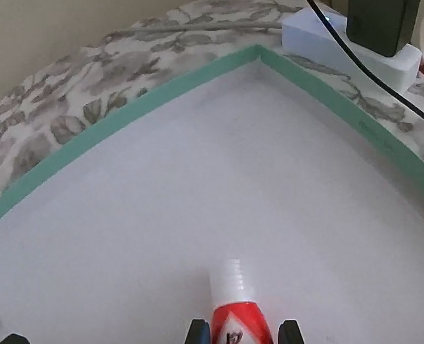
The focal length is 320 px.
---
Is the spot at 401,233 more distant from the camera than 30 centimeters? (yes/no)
no
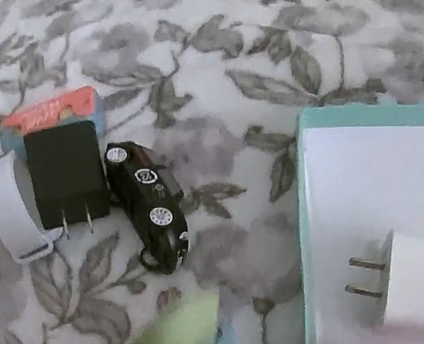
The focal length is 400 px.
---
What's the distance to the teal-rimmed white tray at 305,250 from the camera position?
15.7 centimeters
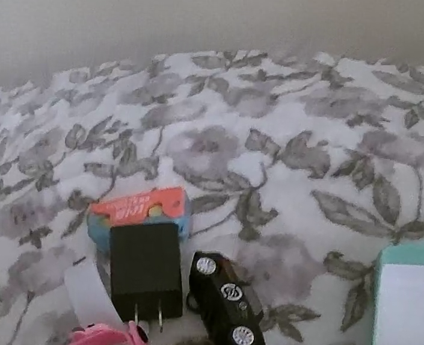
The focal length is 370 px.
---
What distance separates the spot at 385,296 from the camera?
17.5 centimeters
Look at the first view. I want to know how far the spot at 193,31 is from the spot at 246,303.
29.8 centimeters
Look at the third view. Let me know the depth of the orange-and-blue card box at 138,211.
24.3 centimeters
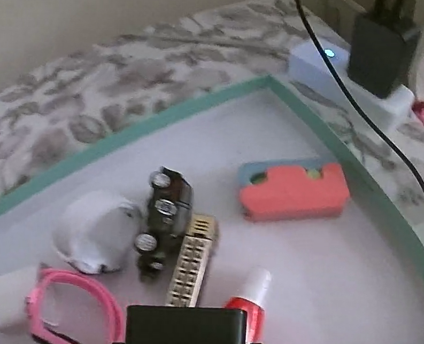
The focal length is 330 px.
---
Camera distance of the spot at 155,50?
37.8 centimeters
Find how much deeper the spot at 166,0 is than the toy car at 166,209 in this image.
25.4 centimeters
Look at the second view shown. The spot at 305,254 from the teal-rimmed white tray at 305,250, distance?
0.2 centimeters
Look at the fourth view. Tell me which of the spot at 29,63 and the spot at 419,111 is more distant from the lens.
the spot at 29,63
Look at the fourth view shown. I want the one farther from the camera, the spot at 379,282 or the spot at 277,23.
the spot at 277,23
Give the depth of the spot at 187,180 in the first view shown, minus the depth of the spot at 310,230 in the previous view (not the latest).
-3.2 centimeters
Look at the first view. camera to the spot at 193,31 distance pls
32.7 centimeters
